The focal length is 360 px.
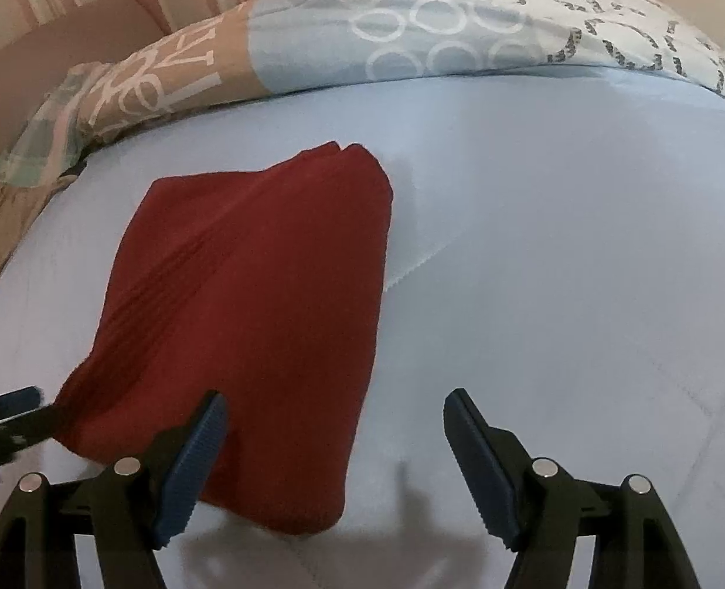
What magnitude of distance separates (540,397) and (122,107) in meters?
0.921

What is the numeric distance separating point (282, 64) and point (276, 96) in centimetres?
7.2

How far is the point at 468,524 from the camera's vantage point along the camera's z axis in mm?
155

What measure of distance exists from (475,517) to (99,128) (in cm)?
104.0

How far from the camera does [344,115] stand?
470 mm

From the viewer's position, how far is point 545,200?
0.292 meters

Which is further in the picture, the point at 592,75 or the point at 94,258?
the point at 592,75

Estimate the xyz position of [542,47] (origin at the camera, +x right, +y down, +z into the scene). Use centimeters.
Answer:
(30.3, -40.1, 43.6)

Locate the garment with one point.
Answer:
[260,314]

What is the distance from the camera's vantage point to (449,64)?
49.5 centimetres

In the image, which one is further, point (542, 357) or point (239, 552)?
point (542, 357)

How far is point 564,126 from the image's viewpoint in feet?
1.206

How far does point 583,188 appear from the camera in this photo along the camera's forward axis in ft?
0.967

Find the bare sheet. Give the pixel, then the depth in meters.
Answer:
(565, 279), 0.237 meters

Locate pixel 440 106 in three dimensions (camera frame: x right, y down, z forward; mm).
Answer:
(110, -253, 438)

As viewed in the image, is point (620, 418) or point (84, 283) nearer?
point (620, 418)

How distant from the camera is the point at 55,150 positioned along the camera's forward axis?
0.685m

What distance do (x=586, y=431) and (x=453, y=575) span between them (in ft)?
0.357

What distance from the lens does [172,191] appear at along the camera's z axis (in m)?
0.260

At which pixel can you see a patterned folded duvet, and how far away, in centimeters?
[389,46], 48.8 centimeters
